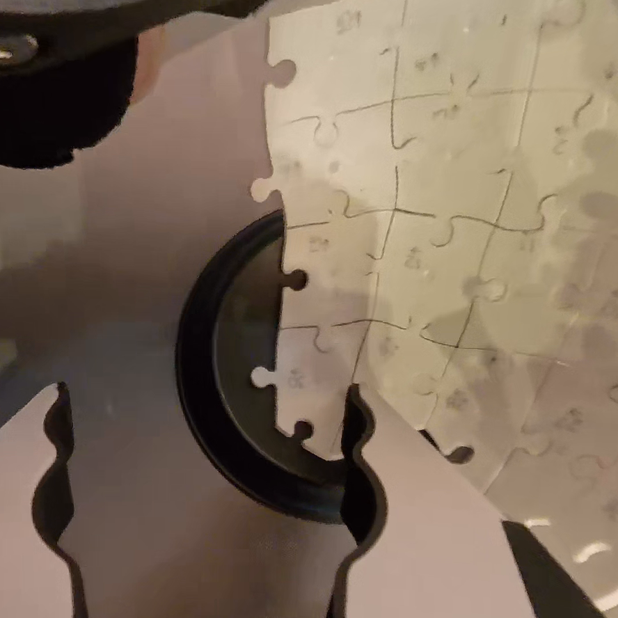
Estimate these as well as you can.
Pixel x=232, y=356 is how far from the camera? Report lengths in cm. 15.5 centimetres
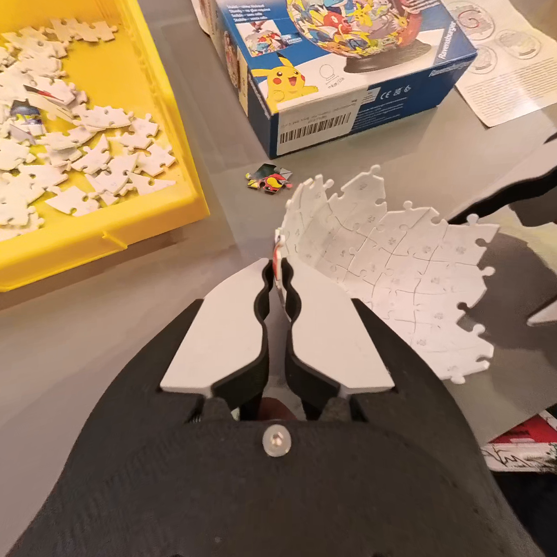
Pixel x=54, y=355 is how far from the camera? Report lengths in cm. 16.8 centimetres
